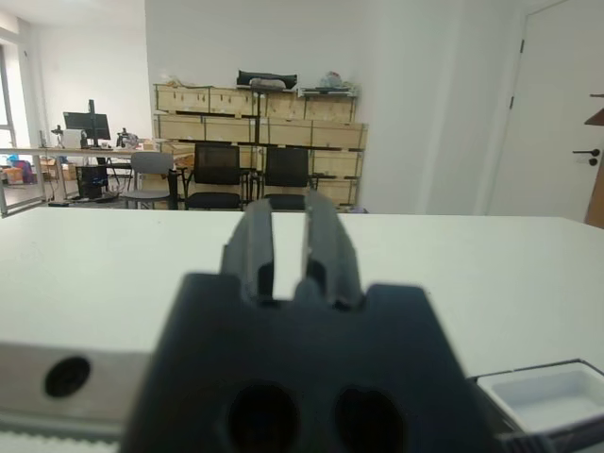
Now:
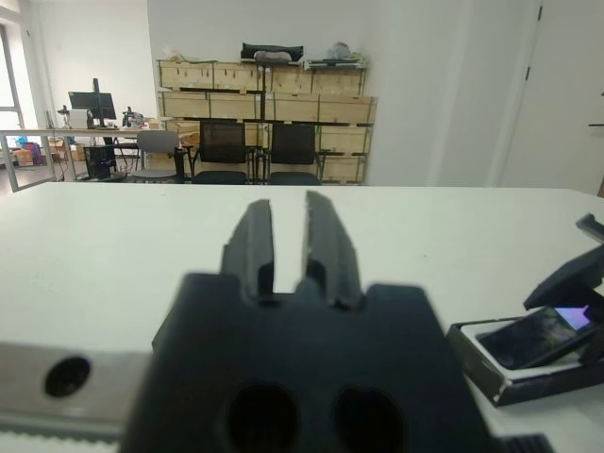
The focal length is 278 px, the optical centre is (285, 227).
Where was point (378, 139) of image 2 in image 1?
[369, 163]
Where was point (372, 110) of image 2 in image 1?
[363, 136]
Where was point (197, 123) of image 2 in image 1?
[192, 145]
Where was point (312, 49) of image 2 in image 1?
[305, 78]
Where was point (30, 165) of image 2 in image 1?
[20, 183]
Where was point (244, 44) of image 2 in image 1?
[240, 72]
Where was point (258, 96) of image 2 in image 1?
[252, 121]
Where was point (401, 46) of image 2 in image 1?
[390, 77]
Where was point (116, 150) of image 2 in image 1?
[109, 170]
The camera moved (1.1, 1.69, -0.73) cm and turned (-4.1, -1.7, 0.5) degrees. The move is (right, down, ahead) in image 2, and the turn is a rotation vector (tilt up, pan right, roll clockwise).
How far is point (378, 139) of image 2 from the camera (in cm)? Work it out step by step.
Match in image 1: (369, 163)
Lens distortion: small
Corrected for the turn = (369, 163) rotated by (4.1, 1.7, -0.5) degrees = (379, 140)
Disparity in x = 379 - 378 = 1 px, too small to triangulate
Depth by eye ≈ 267.3 cm
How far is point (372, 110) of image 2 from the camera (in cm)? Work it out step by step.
Match in image 1: (363, 136)
Lens distortion: small
Corrected for the turn = (363, 136) rotated by (4.1, 1.7, -0.5) degrees = (373, 112)
Disparity in y = 112 - 110 = 2 px, too small to triangulate
Depth by eye ≈ 268.1 cm
